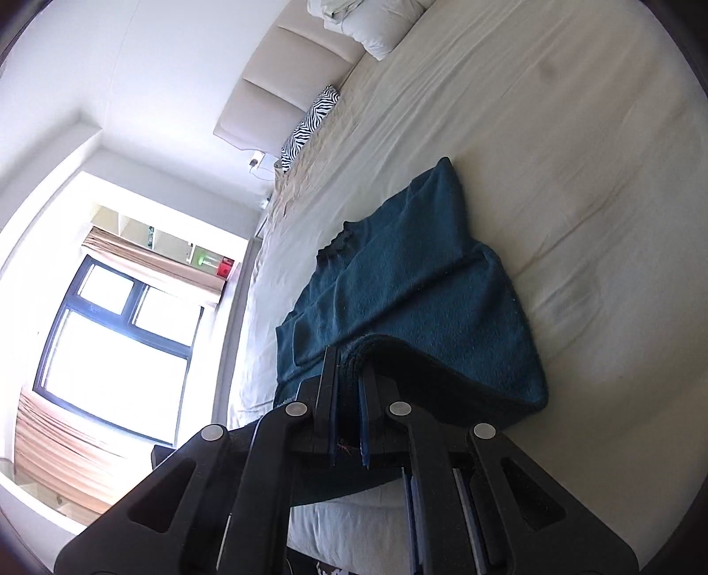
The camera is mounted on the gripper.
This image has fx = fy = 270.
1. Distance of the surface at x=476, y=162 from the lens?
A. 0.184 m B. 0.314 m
B. 0.314 m
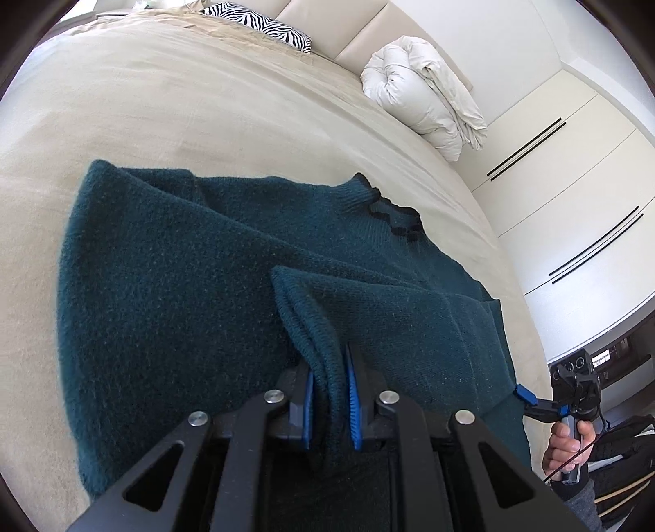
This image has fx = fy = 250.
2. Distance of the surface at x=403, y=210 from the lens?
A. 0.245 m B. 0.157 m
A. 0.245 m
